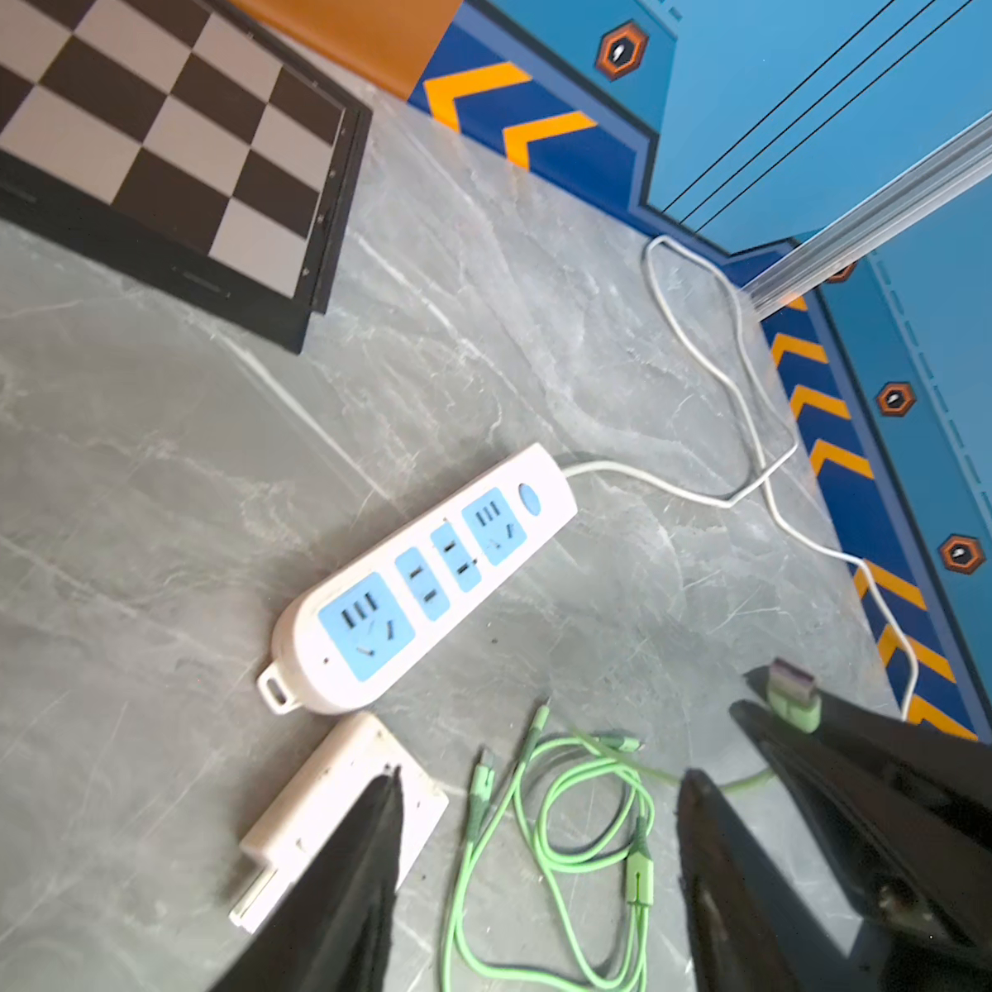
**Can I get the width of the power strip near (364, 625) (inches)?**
2.0

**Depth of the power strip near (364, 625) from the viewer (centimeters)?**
23.9

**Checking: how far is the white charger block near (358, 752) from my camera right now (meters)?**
0.219

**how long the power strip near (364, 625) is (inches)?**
7.7

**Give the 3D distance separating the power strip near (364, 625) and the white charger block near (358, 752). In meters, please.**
0.047

